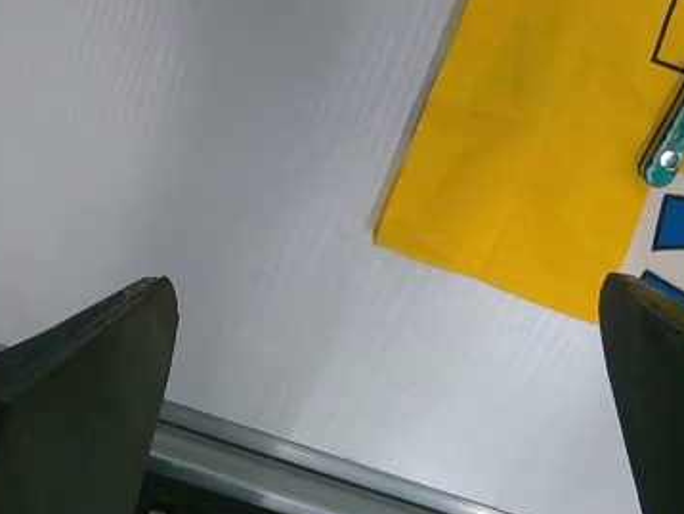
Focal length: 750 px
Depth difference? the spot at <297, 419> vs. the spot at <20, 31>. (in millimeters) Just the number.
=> 63
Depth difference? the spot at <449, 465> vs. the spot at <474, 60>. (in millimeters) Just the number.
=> 77
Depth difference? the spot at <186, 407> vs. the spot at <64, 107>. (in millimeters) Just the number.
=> 54
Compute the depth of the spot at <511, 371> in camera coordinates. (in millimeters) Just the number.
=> 312
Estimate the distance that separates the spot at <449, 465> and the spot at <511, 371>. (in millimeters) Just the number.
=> 54
